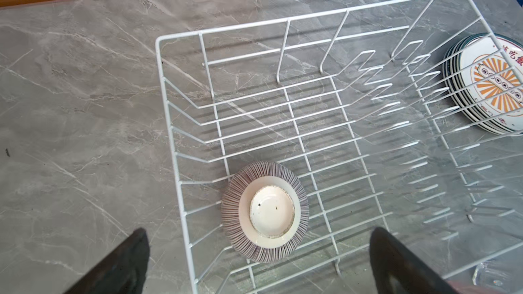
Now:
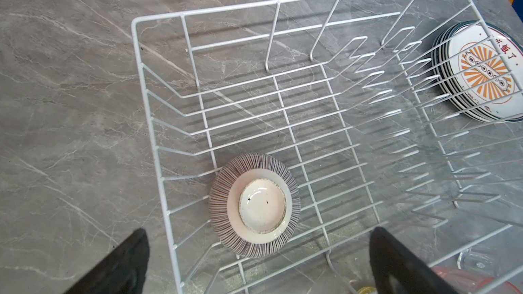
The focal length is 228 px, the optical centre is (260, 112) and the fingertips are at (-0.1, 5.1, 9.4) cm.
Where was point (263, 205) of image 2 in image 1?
[273, 211]
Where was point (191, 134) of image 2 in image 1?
[205, 142]
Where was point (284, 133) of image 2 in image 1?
[294, 142]
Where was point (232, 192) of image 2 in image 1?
[243, 197]
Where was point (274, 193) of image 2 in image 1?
[283, 200]
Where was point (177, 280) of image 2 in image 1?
[192, 280]
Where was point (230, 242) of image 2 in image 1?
[240, 246]
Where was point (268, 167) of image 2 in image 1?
[278, 174]
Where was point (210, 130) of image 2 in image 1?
[223, 138]
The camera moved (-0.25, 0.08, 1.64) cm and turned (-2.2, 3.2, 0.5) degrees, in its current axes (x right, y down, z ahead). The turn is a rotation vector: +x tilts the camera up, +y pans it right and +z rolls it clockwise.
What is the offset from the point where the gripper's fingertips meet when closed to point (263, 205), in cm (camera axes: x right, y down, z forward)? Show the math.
Match in image 1: (273, 211)
Lens distortion: small
Without the rotation = (273, 211) rotated by (2.2, -3.2, -0.5) degrees = (261, 201)
Shift in y = 201 − 205 = -4 px, too small to triangulate
Depth ≈ 23.1 cm
Right of the camera ≈ 0.3 cm
Down from the camera ≈ 8.9 cm
From the fingertips = (right, down, depth) − fingertips = (0.3, 8.9, 23.1) − (-0.1, 5.1, 9.4) = (0.4, 3.8, 13.7) cm
Between the fingers? no
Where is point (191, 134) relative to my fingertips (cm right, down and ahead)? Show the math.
Match in image 1: (205, 142)
Lens distortion: small
Without the rotation = (205, 142) rotated by (2.2, -3.2, -0.5) degrees = (192, 134)
Shift in x = 192 − 191 = 1 px, too small to triangulate
Depth ≈ 29.9 cm
Right of the camera ≈ -9.1 cm
Down from the camera ≈ 2.7 cm
From the fingertips = (right, down, depth) − fingertips = (-9.1, 2.7, 29.9) − (-0.1, 5.1, 9.4) = (-9.0, -2.4, 20.5) cm
Between the fingers? no
